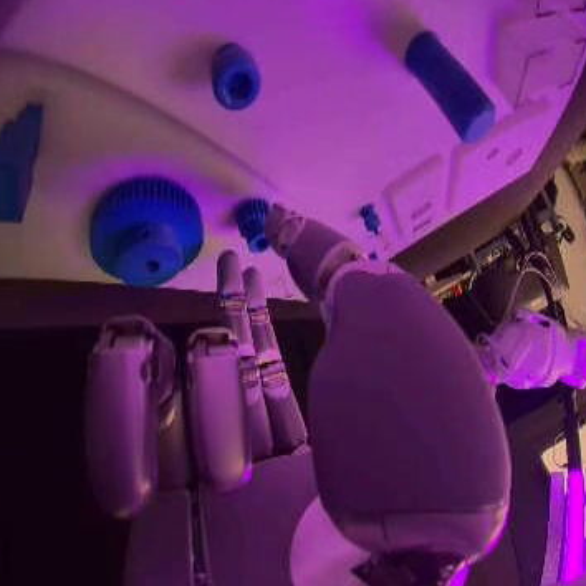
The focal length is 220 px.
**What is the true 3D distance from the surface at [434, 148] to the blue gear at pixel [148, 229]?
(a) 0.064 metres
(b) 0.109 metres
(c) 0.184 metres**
c

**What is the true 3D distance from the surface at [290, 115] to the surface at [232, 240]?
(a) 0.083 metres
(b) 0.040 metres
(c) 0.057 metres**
a

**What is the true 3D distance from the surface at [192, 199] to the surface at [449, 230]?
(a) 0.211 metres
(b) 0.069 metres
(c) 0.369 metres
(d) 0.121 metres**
c

